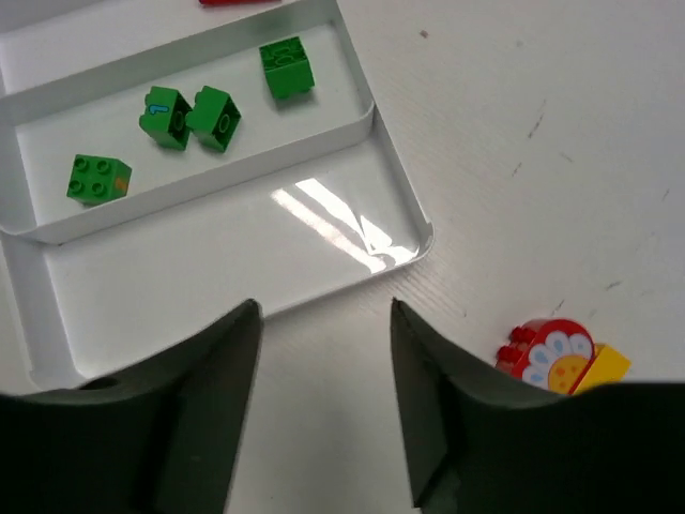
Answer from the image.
[INFO] closer one (the surface at [345, 306], the surface at [432, 391]): surface at [432, 391]
[INFO] the surface at [104, 18] observed depth (cm): 32.3
[INFO] range to the surface at [495, 286] (cm): 28.8
[INFO] the surface at [42, 63] camera depth (cm): 32.1
[INFO] viewer distance to the surface at [462, 498] (cm): 7.3
[INFO] the surface at [381, 278] camera depth (cm): 29.0
[INFO] real distance the surface at [462, 498] to the surface at [432, 391] (cm): 2.1
[INFO] d(the surface at [495, 286], the surface at [42, 63]) (cm): 37.9
